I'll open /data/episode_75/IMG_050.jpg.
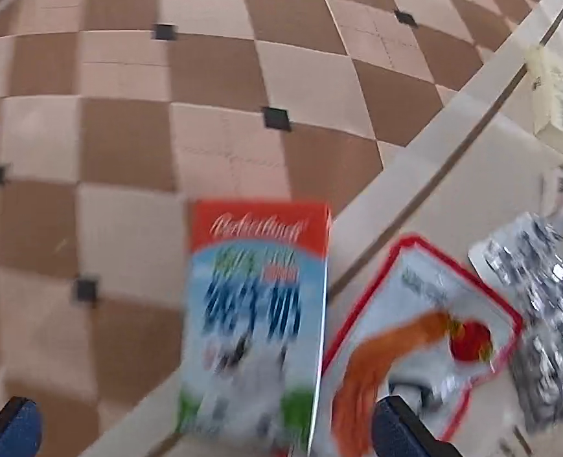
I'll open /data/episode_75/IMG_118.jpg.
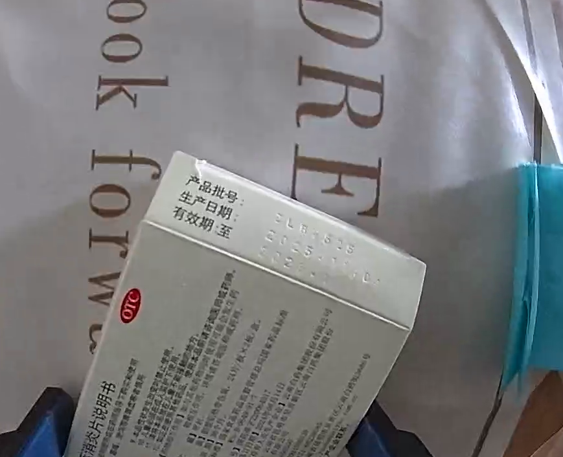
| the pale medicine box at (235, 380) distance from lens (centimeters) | 9 |
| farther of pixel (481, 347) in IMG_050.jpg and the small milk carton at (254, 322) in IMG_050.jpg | pixel (481, 347) in IMG_050.jpg |
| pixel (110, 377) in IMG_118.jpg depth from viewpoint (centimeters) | 9 |
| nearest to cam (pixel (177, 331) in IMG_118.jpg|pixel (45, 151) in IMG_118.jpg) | pixel (177, 331) in IMG_118.jpg |
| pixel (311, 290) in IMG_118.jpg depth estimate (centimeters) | 9 |
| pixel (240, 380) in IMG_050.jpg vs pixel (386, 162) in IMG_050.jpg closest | pixel (240, 380) in IMG_050.jpg |
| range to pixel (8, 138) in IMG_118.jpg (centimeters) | 11 |
